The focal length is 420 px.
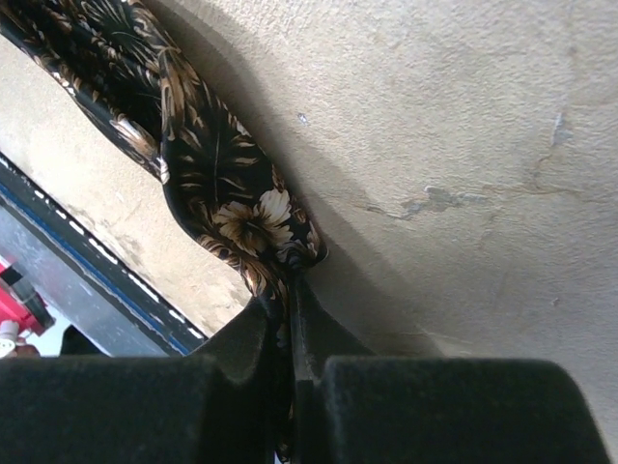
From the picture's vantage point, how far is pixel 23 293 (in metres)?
0.747

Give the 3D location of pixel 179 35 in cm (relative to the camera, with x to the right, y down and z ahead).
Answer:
(-3.2, -4.9, 10.3)

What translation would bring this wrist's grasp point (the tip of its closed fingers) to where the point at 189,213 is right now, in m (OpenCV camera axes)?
(-0.023, -0.023, -0.038)

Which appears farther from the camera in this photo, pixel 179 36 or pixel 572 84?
pixel 179 36

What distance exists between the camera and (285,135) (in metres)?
0.106

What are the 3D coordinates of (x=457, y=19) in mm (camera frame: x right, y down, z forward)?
(23, -33, 67)

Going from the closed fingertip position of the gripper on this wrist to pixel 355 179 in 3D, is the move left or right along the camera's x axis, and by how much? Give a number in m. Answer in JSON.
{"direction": "right", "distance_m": 0.020}

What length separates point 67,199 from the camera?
261 mm

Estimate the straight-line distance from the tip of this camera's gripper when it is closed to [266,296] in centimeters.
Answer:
3.5

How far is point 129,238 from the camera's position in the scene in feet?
0.784

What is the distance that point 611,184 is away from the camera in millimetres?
70

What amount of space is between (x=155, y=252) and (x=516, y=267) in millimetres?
190

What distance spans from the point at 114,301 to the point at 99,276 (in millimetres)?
37

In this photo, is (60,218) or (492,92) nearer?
(492,92)

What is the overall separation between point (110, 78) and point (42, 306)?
0.949 metres

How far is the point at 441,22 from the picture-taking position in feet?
0.224

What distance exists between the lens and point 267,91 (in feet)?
0.325

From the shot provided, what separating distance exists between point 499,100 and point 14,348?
3.665 ft

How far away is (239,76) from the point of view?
0.101 m

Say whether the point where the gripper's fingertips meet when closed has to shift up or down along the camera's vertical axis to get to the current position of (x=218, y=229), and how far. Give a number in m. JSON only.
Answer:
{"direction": "up", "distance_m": 0.018}

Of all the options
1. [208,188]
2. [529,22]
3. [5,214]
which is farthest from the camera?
[5,214]

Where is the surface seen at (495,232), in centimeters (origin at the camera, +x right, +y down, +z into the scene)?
(3.9, 0.0, 9.0)

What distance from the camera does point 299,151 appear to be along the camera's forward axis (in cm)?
10.7

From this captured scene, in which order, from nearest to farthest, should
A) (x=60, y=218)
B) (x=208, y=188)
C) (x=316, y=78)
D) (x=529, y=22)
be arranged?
1. (x=529, y=22)
2. (x=316, y=78)
3. (x=208, y=188)
4. (x=60, y=218)

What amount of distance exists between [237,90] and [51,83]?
0.344ft

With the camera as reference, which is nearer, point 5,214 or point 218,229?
point 218,229

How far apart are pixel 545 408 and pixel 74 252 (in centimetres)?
36.0
